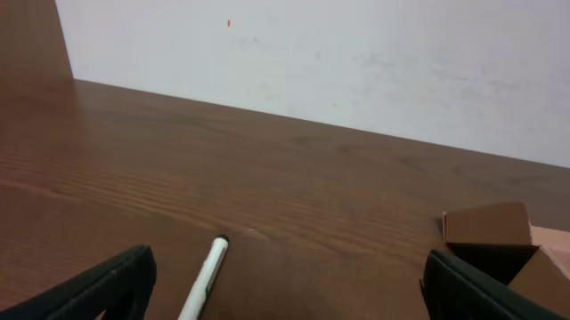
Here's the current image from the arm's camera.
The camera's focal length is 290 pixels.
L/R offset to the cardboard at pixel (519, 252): Right 214 mm.
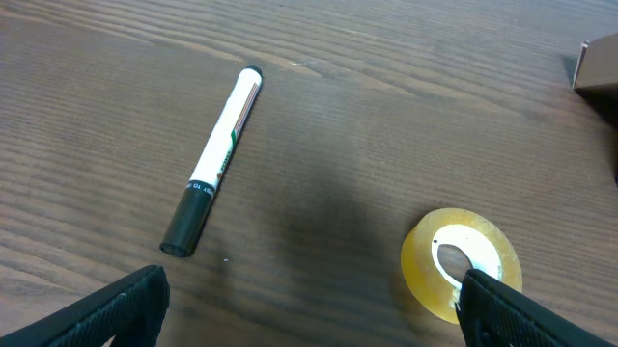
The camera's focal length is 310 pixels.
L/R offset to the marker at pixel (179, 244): Left 64 mm.
